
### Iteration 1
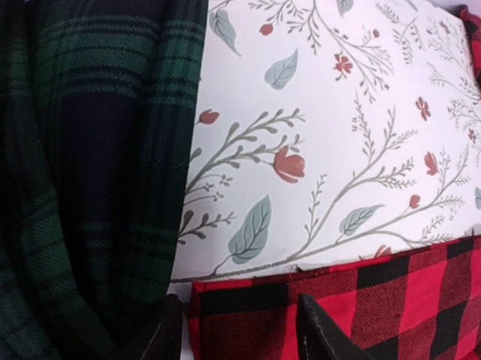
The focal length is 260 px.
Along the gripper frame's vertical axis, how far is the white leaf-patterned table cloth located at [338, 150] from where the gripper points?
up: 0.046m
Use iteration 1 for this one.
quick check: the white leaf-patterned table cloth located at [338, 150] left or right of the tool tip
right

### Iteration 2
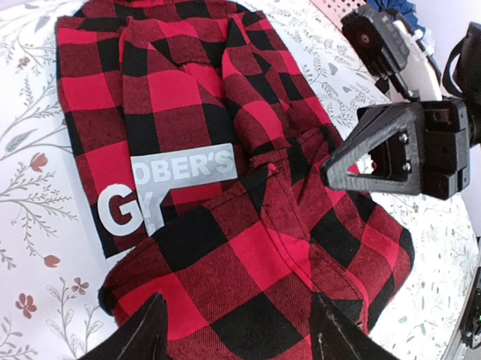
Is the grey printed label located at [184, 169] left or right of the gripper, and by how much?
left: 0.040m
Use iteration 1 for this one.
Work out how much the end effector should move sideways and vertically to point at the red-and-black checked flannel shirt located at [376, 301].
right: 0.073m and down: 0.021m
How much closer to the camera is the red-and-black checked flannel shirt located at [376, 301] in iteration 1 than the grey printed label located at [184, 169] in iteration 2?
0.073m
